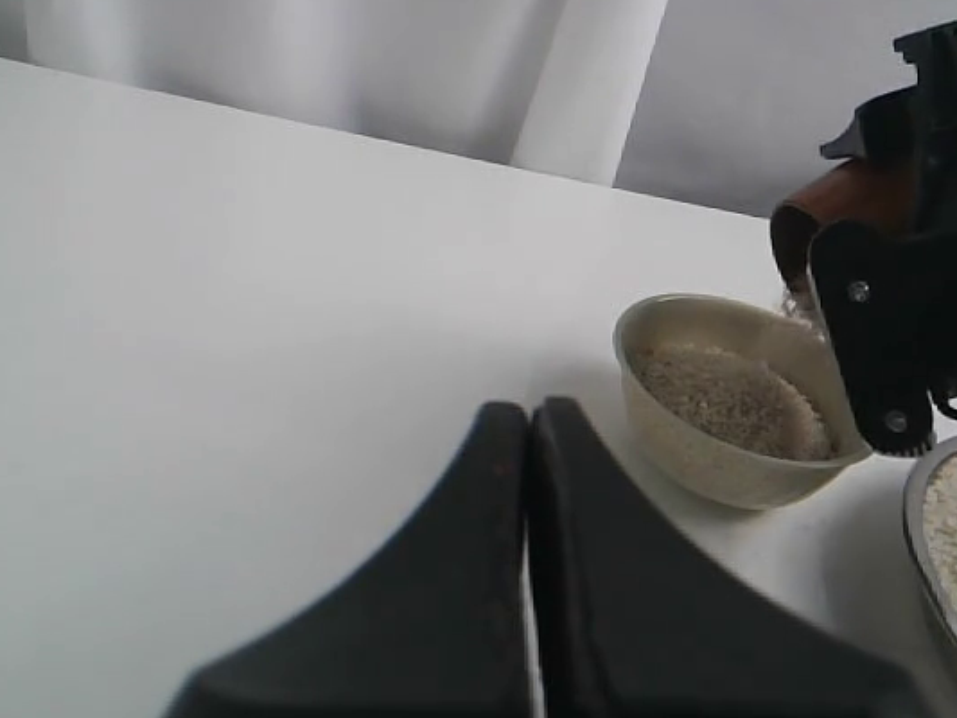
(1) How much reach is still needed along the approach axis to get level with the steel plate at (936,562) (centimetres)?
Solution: 18.1 cm forward.
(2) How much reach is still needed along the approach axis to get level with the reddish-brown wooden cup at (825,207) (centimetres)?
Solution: 21.1 cm forward.
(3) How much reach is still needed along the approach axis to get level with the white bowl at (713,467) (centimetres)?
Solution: 21.5 cm forward.
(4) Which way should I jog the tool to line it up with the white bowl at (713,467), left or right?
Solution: Should be right.
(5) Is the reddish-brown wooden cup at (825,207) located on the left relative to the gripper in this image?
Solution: no
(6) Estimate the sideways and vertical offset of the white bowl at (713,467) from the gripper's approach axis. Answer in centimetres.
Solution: Move 7.8 cm right and 13.7 cm down.
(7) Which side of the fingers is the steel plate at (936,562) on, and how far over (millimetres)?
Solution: 158 mm right, more or less.
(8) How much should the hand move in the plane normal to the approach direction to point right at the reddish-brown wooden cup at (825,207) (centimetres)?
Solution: Shift 11.0 cm right and 2.3 cm down.
